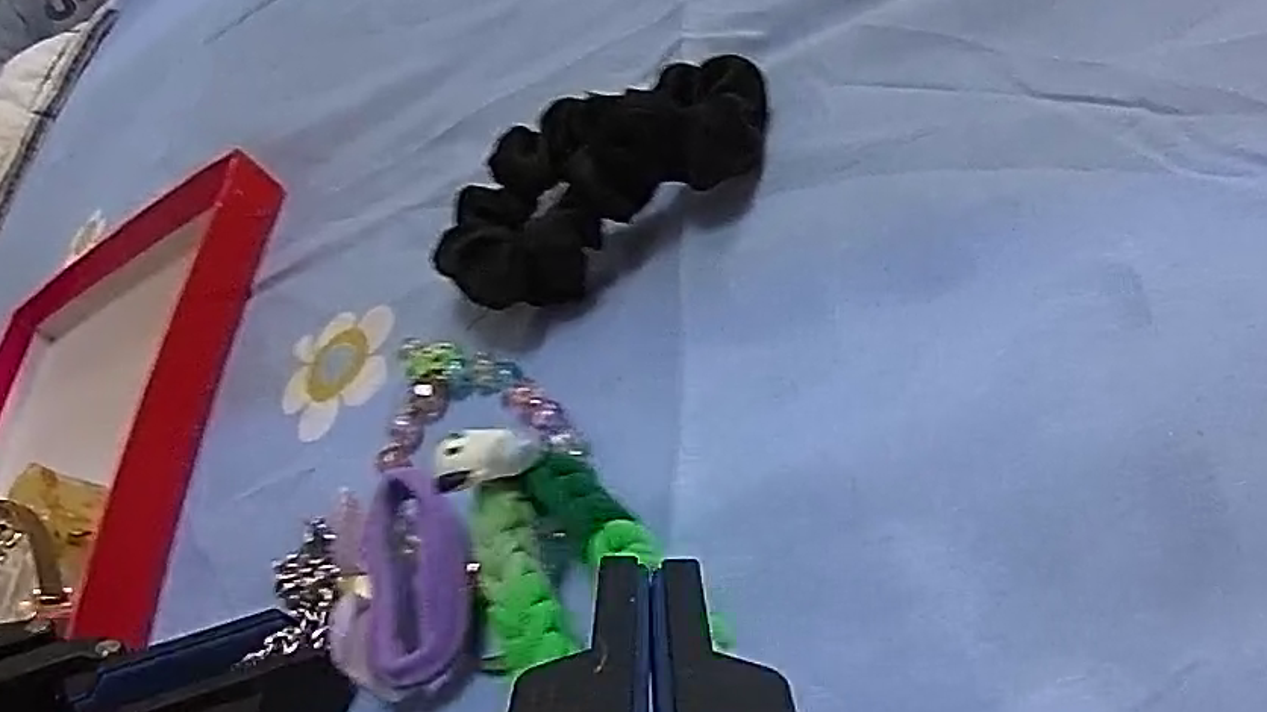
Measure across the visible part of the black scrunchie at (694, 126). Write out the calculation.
Physical size ~ 9.0 cm
Edge pixels: (453, 281), (753, 64)
Apparent size = sqrt((753 - 453)**2 + (281 - 64)**2) = 370 px
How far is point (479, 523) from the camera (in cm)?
17.6
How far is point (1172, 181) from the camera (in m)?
0.153
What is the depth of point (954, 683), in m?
0.130
